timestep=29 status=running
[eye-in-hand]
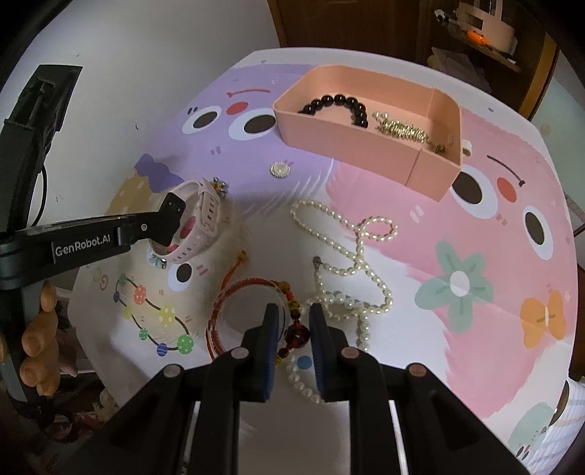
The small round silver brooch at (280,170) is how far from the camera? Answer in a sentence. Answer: It's about 0.202 metres away.
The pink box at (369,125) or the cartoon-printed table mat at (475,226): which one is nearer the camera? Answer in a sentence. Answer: The cartoon-printed table mat is in front.
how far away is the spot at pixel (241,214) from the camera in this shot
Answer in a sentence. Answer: It's 0.194 metres away.
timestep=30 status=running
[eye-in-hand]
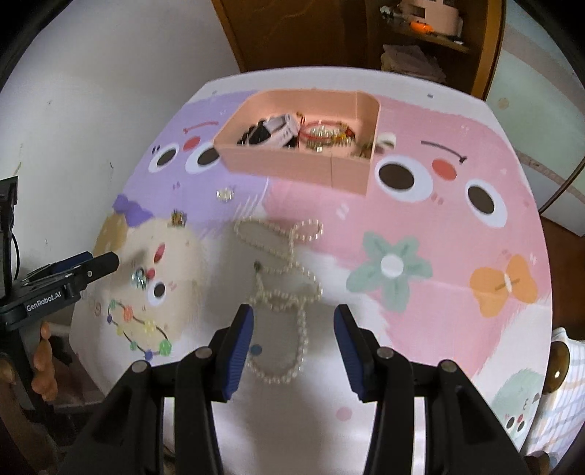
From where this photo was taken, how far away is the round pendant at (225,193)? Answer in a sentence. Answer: It's about 0.241 metres away.
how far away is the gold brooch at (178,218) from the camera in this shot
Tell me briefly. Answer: 0.228 metres.
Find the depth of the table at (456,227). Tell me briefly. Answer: 0.181 metres.
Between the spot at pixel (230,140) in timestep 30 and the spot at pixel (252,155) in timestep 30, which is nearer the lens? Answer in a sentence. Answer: The spot at pixel (252,155) in timestep 30 is nearer the lens.
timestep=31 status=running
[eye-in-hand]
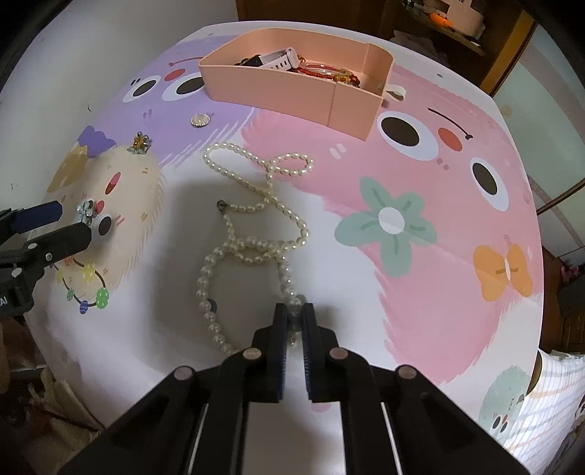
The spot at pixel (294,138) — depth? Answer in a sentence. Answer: That's 0.167 metres.
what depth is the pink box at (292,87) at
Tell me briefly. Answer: Close to 0.144 metres.
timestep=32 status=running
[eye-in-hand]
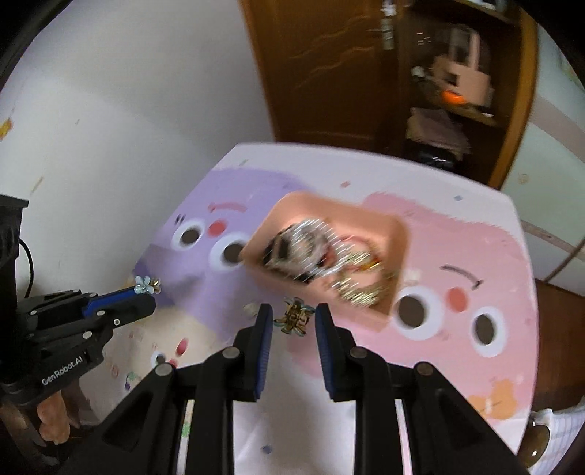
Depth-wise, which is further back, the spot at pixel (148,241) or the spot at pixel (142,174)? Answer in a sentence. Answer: The spot at pixel (148,241) lies farther out.
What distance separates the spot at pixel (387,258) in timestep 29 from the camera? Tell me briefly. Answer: Around 0.160 metres.
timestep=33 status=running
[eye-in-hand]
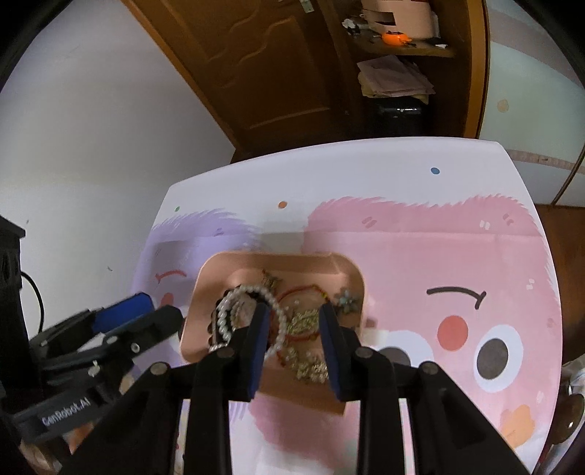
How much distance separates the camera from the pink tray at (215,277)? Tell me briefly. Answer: Around 0.254 metres.
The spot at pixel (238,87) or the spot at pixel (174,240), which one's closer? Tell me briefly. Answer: the spot at pixel (174,240)
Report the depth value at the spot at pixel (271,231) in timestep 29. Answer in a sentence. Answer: Its depth is about 0.184 metres.
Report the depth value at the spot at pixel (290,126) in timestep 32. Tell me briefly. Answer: 1.425 metres or so.
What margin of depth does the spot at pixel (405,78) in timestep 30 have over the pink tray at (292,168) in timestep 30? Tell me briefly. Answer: 0.084 metres more distance.
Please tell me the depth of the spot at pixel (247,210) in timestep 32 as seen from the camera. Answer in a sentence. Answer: I'd say 0.362 metres.
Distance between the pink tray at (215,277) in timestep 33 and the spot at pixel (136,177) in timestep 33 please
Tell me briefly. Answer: Around 0.853 metres.
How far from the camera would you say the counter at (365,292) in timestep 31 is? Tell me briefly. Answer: Close to 0.133 metres.
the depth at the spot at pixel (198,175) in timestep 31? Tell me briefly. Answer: Close to 0.156 metres.
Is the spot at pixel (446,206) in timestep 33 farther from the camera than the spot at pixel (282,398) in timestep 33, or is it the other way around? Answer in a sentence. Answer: It's the spot at pixel (446,206) in timestep 33.
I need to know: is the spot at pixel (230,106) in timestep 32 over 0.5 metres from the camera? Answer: yes
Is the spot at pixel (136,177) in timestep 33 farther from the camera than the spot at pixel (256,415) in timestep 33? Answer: yes
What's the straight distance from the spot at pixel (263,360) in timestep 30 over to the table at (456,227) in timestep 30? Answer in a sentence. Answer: I'd say 0.222 metres.
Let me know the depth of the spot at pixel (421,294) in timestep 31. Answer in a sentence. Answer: The depth is 0.133 metres.
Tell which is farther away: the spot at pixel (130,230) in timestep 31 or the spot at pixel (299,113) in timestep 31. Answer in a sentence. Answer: The spot at pixel (299,113) in timestep 31 is further.
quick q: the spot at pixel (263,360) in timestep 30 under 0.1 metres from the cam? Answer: no
